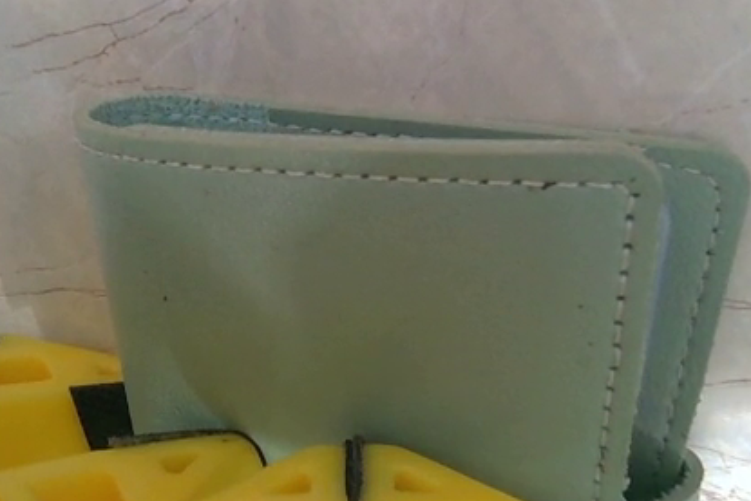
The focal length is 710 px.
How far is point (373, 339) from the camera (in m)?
0.086
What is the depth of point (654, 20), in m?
0.078
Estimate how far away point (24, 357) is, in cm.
11.7
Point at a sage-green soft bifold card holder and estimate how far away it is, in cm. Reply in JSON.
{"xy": [484, 295], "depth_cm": 7.8}
